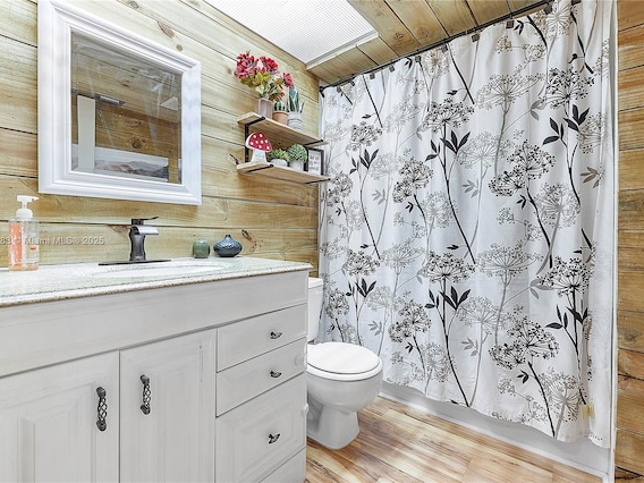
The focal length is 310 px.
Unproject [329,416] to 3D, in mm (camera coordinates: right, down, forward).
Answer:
(38, 901, 1591)

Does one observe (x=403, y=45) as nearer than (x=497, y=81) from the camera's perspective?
No

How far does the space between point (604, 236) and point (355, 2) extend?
1.56 meters

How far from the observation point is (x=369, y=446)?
1588mm

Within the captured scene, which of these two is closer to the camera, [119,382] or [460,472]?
[119,382]

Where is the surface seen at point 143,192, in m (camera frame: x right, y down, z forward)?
(-0.76, -0.21, 1.31)

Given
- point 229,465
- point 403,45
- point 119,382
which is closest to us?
point 119,382

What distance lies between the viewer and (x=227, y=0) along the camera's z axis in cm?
152

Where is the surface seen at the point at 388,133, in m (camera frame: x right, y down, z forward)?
(0.41, -0.67, 1.91)

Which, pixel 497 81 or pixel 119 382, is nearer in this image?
pixel 119 382

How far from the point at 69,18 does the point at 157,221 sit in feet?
2.56

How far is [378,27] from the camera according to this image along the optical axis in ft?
5.51

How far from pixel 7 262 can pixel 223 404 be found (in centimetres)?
86

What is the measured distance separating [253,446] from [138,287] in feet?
2.37

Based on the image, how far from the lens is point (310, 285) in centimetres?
175

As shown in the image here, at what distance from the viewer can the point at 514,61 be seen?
4.97 feet

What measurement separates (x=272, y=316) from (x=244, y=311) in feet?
0.45

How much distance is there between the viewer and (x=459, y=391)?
5.51ft

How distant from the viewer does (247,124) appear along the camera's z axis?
1686 mm

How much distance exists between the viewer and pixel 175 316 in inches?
35.0

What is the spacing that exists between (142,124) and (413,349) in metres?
1.82

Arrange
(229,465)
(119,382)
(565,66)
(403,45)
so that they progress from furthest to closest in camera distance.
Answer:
(403,45) > (565,66) > (229,465) > (119,382)

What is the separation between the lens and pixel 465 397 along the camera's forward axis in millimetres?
1659
